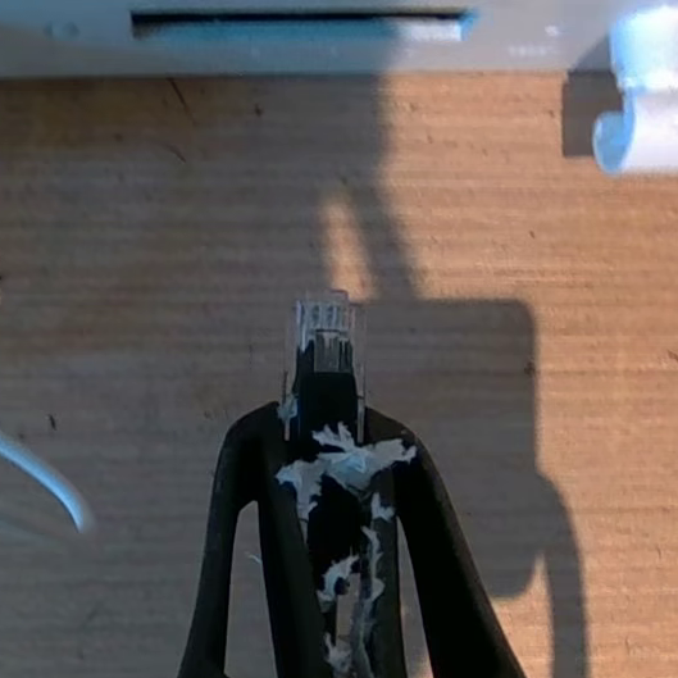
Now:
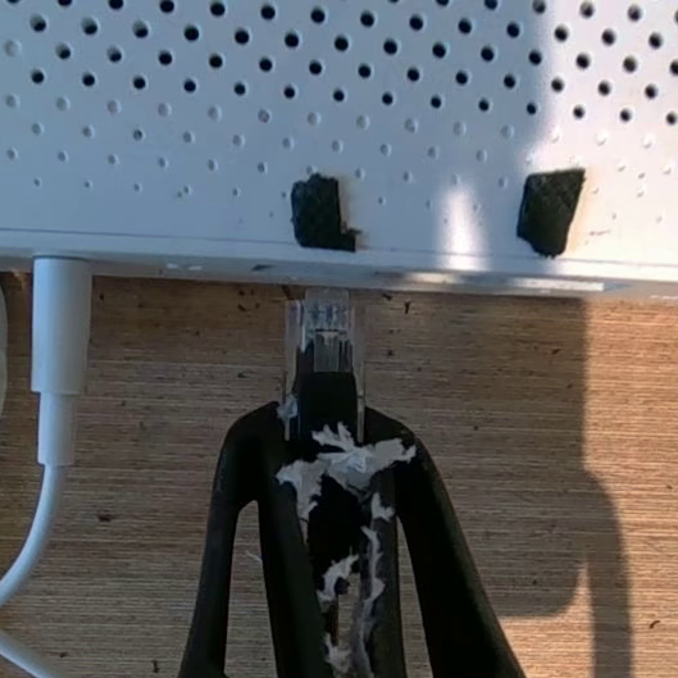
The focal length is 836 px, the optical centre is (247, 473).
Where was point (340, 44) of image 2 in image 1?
out of view
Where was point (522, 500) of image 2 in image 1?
[393, 250]
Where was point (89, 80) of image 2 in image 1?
out of view
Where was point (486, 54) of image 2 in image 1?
out of view
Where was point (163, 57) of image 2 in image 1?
out of view
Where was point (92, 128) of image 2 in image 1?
out of view
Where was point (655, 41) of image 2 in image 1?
out of view
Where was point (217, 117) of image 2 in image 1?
out of view
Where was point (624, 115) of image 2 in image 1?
out of view
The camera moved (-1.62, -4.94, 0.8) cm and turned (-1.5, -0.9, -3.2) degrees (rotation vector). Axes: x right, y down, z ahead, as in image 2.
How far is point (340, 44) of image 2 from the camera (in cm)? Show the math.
Same point in image 1: out of view, so can't triangulate
Estimated depth ≈ 10.2 cm
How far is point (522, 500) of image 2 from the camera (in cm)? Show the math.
Same point in image 1: (393, 250)
Lens distortion: small
Without the rotation = (393, 250) rotated by (1.5, 0.9, 3.2) degrees = (421, 235)
Disparity in y = 235 - 500 = -265 px
Pixels from centre = 235 - 473 = -238 px
Depth = (focal length * move down - pixels from centre * move ahead) / disparity = (836 * (-4.94) - (-238) * 0.8) / (-265) = (-4129.84 - (-190.4)) / (-265) = -3939.44 / (-265) = 14.9 cm
